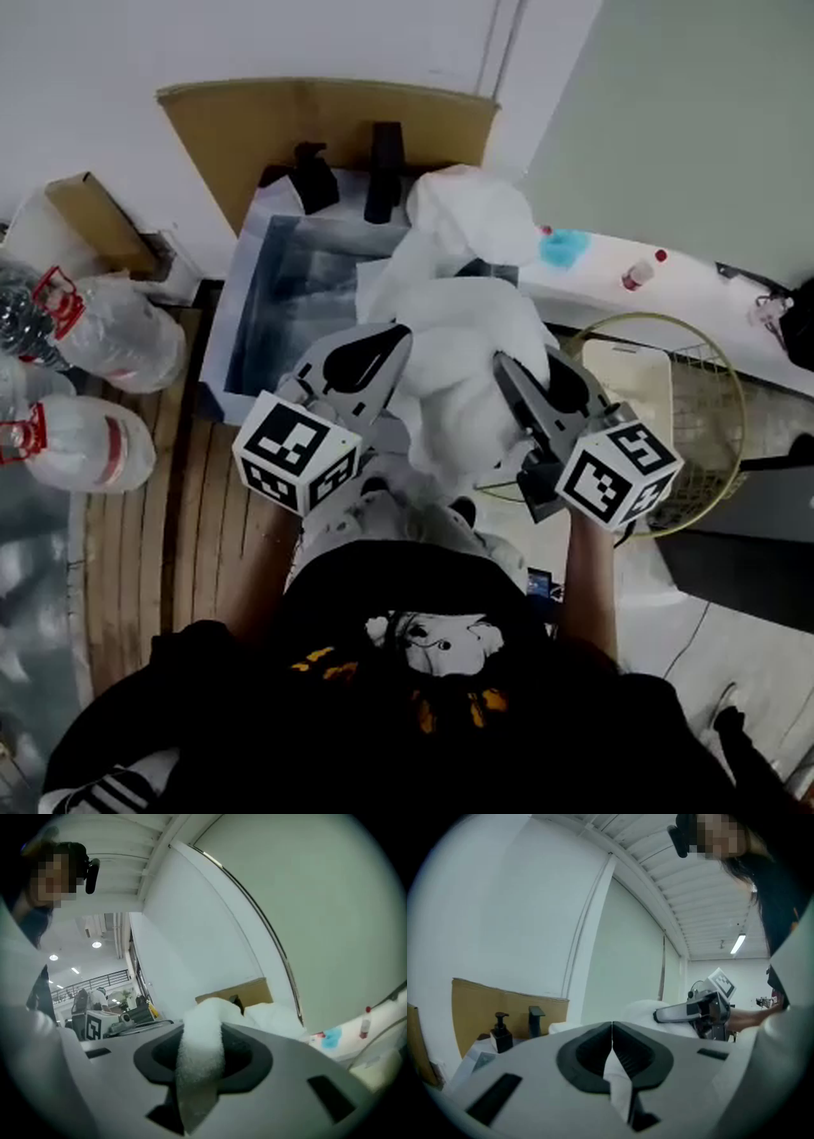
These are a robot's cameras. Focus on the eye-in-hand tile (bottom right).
### At what distance from the camera does the surface at column 574, row 902 appear (m)? No need to be exact. Answer in a sentence.
The camera is 0.50 m from the surface at column 574, row 902.

### Which of the surface at column 570, row 939 and the surface at column 677, row 966 is at the front, depth-wise? Tell me briefly.
Closer: the surface at column 570, row 939

### Quick one: depth of the surface at column 592, row 998 (m)? No need to be exact. Answer in a sentence.
It's about 0.76 m away.

### How far back is the surface at column 582, row 920 relative to the surface at column 674, row 1021, as seen by the camera (m)? No need to be exact. Answer in a sentence.
The surface at column 582, row 920 is 0.41 m farther back.

### I'd like the distance from the camera to the surface at column 638, row 981. Measure in m. No need to be exact. Tell me briefly.
1.23 m from the camera.

